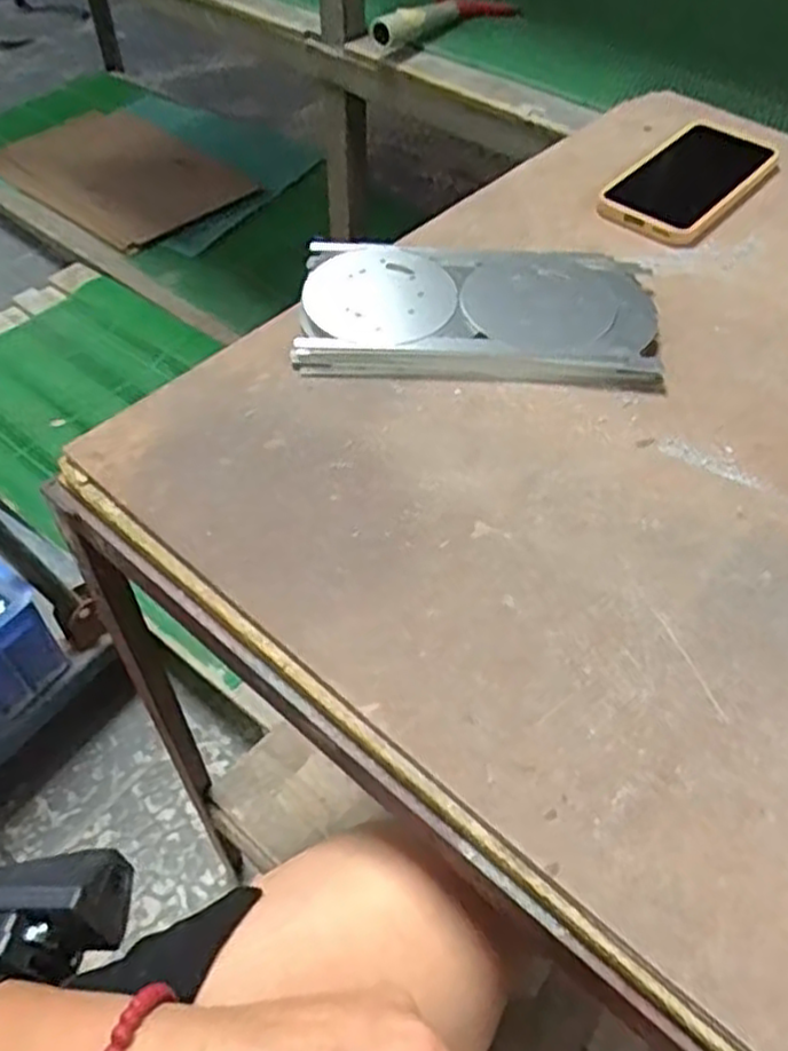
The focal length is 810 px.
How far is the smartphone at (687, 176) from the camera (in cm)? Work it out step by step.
Edges: (598, 211), (778, 154)
Physical span parallel to the image plane ≈ 14.5 cm
Span in the image = √((778 − 598)² + (211 − 154)²) = 189 px
Distance = focal length × physical span / span in the image = 810 × 14.5 / 189 = 62.1 cm
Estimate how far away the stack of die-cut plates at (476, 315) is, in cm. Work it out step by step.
Edges: (300, 308), (658, 324)
Physical span parallel to the image plane ≈ 22.8 cm
Span in the image = √((658 − 300)² + (324 − 308)²) = 358 px
Distance = focal length × physical span / span in the image = 810 × 22.8 / 358 = 51.6 cm
